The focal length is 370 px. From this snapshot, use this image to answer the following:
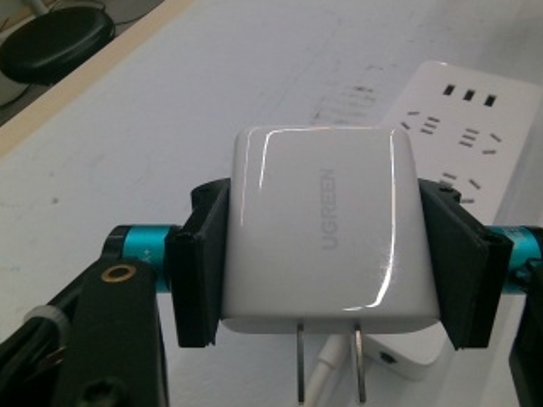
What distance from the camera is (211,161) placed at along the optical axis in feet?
0.96

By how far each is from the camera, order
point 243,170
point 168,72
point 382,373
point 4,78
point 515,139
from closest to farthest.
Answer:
point 243,170 < point 382,373 < point 515,139 < point 168,72 < point 4,78

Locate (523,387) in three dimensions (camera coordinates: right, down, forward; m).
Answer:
(0.048, 0.035, 0.068)

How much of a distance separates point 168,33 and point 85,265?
0.29 metres

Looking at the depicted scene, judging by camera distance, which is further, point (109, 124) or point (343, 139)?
point (109, 124)

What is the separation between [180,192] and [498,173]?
21.3 cm

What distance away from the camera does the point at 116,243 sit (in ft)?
0.28

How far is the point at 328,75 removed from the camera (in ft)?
1.10

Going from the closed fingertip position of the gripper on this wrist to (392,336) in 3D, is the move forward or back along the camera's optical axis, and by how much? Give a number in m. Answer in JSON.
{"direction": "forward", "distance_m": 0.053}

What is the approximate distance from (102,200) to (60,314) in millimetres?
234

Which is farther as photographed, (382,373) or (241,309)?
(382,373)

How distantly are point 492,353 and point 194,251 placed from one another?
0.18m

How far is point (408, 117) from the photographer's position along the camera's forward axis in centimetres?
24.6

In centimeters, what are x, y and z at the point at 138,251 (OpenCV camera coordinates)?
(-3.0, 1.1, 8.5)

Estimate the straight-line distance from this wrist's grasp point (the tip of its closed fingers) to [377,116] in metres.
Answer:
0.21

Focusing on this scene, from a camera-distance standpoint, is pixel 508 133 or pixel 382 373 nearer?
pixel 382 373

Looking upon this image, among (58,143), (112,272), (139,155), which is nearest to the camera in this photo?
(112,272)

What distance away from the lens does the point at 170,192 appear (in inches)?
11.07

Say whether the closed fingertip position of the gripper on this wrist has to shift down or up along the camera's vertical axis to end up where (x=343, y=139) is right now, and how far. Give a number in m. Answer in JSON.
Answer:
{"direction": "up", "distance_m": 0.025}

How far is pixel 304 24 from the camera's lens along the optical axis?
0.40 m

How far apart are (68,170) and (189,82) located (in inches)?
5.37

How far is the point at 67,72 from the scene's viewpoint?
96.0 cm

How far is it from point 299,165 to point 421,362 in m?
0.12

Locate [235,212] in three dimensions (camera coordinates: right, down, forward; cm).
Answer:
(-0.9, 0.2, 9.6)

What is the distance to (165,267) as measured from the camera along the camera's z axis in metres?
0.08

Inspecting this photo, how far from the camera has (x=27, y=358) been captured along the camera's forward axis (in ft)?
0.21

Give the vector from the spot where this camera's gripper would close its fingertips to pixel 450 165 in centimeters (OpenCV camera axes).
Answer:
(9.3, -3.1, 10.4)
